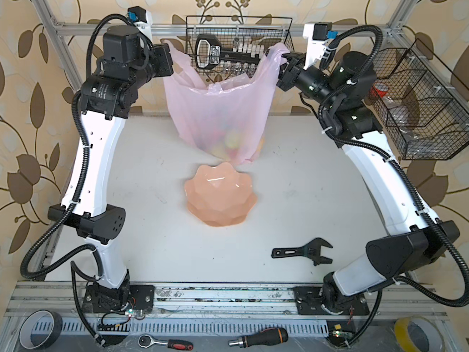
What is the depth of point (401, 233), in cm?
43.3
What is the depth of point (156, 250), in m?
0.962
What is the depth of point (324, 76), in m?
0.558
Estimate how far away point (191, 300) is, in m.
0.768
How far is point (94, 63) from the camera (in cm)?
106.0
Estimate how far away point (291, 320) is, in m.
0.727
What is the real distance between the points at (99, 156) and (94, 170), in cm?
2.5
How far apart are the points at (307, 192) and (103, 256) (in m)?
0.727
